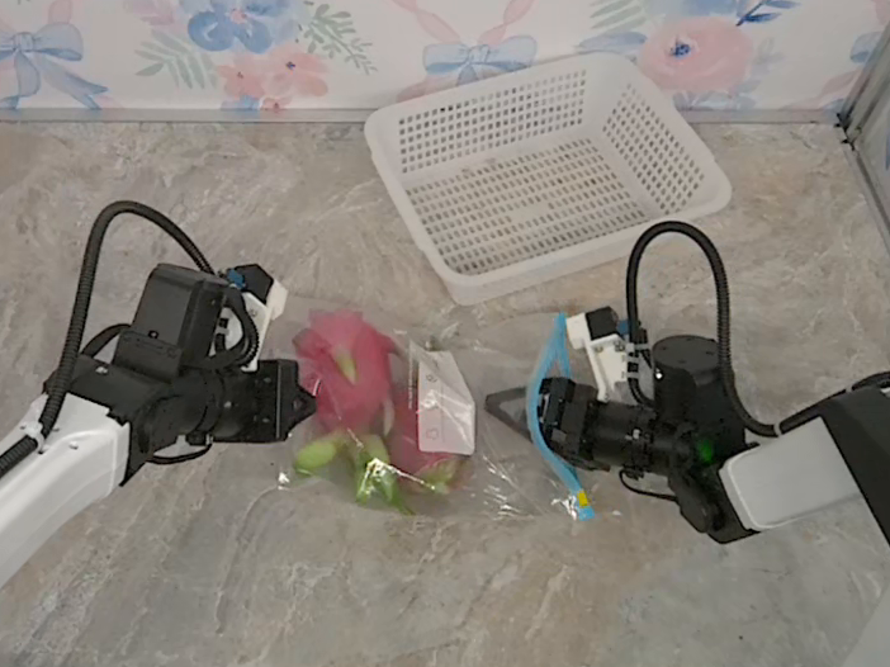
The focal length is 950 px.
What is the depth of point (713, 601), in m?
0.854
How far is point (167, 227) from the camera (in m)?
0.772
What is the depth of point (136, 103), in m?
1.252
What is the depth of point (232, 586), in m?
0.857
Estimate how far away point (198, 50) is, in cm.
118.3
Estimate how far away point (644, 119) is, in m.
1.119
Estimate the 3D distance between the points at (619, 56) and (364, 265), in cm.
41.5
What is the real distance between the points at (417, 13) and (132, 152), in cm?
39.3
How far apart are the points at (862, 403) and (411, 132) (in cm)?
64.1
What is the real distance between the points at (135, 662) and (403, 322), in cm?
42.3
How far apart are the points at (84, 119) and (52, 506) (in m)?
0.765
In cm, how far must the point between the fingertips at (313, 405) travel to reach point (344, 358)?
5.3
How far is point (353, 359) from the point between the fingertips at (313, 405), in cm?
5.9
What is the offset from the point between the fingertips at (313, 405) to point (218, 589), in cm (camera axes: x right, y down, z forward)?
-8.6, 16.6, 0.1
